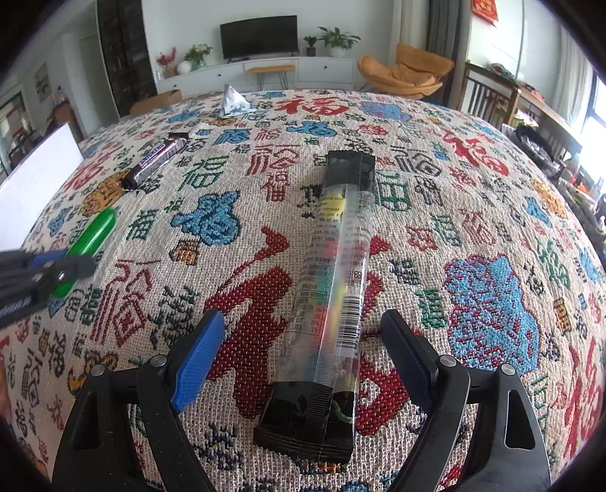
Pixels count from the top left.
Out of the point at (189, 87) and the point at (261, 258), closest to the camera is the point at (261, 258).
The distance of the point at (189, 87) from the patterned tablecloth at pixel (489, 303) is about 313 centimetres.
Compared with the patterned tablecloth at pixel (489, 303), the point at (311, 176) is farther from the lens by 8 centimetres.
The point at (484, 136) sits 31 centimetres from the camera.
The point at (461, 321) has a depth from the camera of 11 centimetres.
Given the point at (443, 179) and the point at (364, 73), the farther one from the lens is the point at (364, 73).
The vector from the point at (443, 179) to the point at (484, 136) has a length of 28 centimetres.
